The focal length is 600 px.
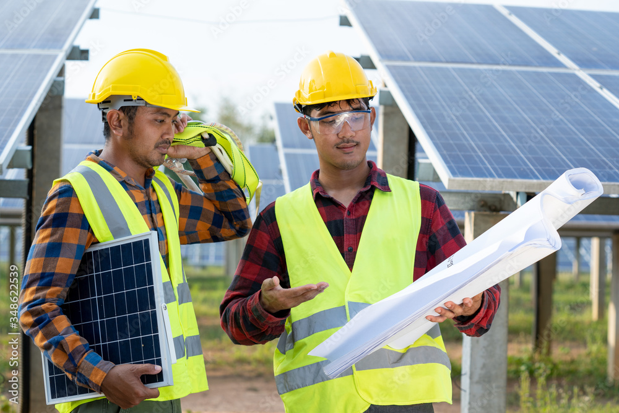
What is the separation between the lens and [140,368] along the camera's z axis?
2359 millimetres

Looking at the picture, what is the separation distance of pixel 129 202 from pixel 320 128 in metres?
0.93

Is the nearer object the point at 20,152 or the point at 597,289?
the point at 20,152

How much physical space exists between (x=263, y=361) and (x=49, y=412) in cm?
545

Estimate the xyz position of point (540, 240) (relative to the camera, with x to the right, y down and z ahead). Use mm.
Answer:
(703, 104, 1829)

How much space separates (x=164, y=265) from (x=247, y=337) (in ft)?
1.60

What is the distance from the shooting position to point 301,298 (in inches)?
88.0

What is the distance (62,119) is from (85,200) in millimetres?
3124

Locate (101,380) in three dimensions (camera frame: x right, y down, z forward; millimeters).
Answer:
(-799, 667, 2301)

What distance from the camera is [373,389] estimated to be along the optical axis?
2486mm

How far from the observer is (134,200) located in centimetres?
269

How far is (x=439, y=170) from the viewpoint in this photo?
145 inches

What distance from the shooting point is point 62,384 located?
96.3 inches

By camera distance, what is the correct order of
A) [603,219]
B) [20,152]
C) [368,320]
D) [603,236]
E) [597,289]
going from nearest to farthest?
[368,320] → [20,152] → [603,219] → [603,236] → [597,289]

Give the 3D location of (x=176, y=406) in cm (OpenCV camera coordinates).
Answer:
(-58, 88, 263)

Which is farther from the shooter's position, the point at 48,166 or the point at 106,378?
the point at 48,166

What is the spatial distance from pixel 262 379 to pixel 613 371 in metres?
5.52

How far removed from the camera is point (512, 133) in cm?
437

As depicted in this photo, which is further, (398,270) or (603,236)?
(603,236)

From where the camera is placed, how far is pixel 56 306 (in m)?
2.31

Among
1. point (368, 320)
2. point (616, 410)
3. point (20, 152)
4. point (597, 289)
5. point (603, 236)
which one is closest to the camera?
point (368, 320)

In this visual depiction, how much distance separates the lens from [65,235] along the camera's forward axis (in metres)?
2.37

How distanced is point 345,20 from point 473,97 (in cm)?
209
